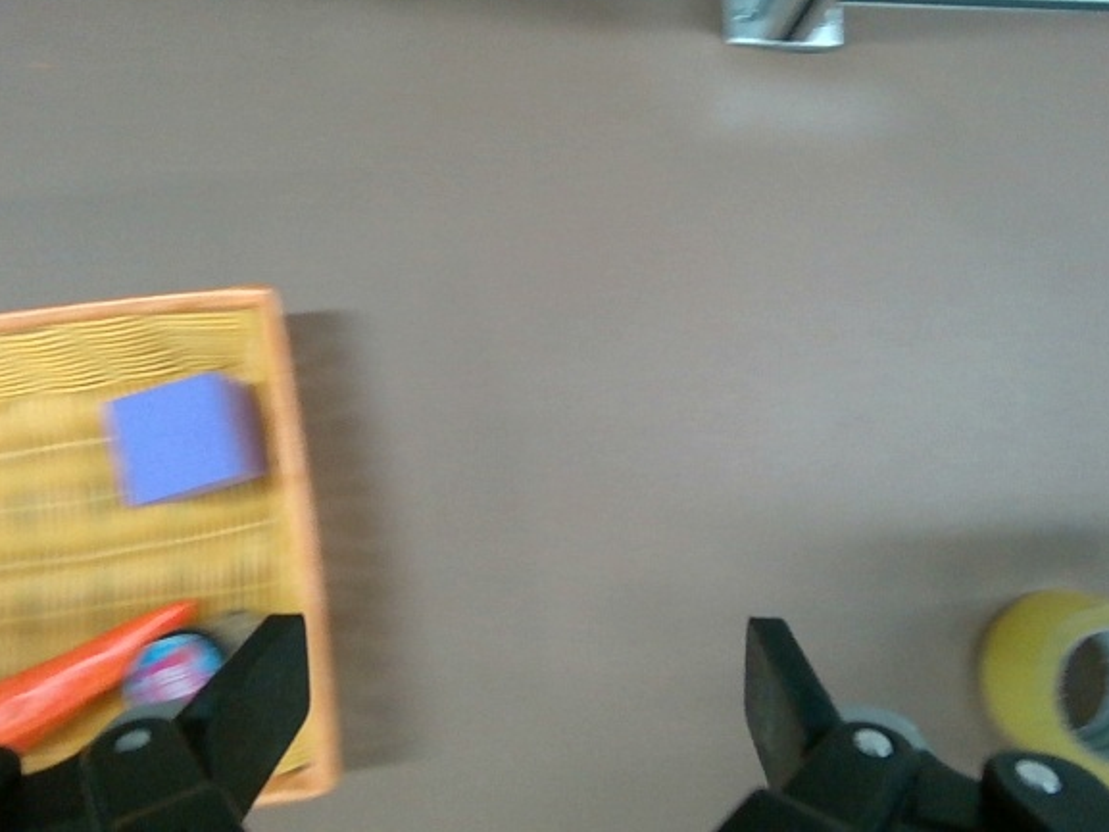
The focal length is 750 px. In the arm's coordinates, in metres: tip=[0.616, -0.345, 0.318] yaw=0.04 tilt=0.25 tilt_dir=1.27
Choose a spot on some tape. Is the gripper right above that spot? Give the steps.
Tape: pixel (1052, 635)
Going straight down, the gripper lands at: (517, 552)
Offset right in the picture: about 0.328 m
Offset up in the picture: about -0.057 m
Picture right, in the arm's axes = (cos(yaw), sin(yaw)) = (cos(0.04), sin(0.04)) = (0.999, 0.040)
Picture up, in the arm's axes = (-sin(yaw), cos(yaw)) = (-0.040, 0.999)
Move = offset right * picture right + offset up * picture up = 0.328 * (0.999, 0.040) + (-0.057) * (-0.040, 0.999) = (0.330, -0.044) m
New position = tip + move = (0.616, -0.345) + (0.330, -0.044) = (0.946, -0.389) m
Length of the move = sqrt(0.330^2 + (-0.044)^2) = 0.333 m
Lined up (within 0.02 m)? 0.333 >= 0.02, so no
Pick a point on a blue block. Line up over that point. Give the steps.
Blue block: pixel (189, 437)
Going straight down, the gripper lands at: (517, 552)
Offset right in the picture: about -0.179 m
Offset up in the picture: about 0.071 m
Picture right, in the arm's axes = (cos(yaw), sin(yaw)) = (cos(0.04), sin(0.04)) = (0.999, 0.040)
Picture up, in the arm's axes = (-sin(yaw), cos(yaw)) = (-0.040, 0.999)
Move = offset right * picture right + offset up * picture up = -0.179 * (0.999, 0.040) + 0.071 * (-0.040, 0.999) = (-0.182, 0.064) m
New position = tip + move = (0.616, -0.345) + (-0.182, 0.064) = (0.434, -0.281) m
Length of the move = sqrt((-0.182)^2 + 0.064^2) = 0.193 m
Already lined up (within 0.02 m)? 0.193 >= 0.02, so no
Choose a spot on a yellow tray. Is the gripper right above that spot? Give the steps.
Yellow tray: pixel (56, 562)
Going straight down, the gripper lands at: (517, 552)
Offset right in the picture: about -0.282 m
Offset up in the picture: about 0.000 m
Picture right, in the arm's axes = (cos(yaw), sin(yaw)) = (cos(0.04), sin(0.04)) = (0.999, 0.040)
Picture up, in the arm's axes = (-sin(yaw), cos(yaw)) = (-0.040, 0.999)
Move = offset right * picture right + offset up * picture up = -0.282 * (0.999, 0.040) + 0.000 * (-0.040, 0.999) = (-0.282, -0.011) m
New position = tip + move = (0.616, -0.345) + (-0.282, -0.011) = (0.334, -0.356) m
Length of the move = sqrt((-0.282)^2 + (-0.011)^2) = 0.282 m
Lined up (within 0.02 m)? 0.282 >= 0.02, so no
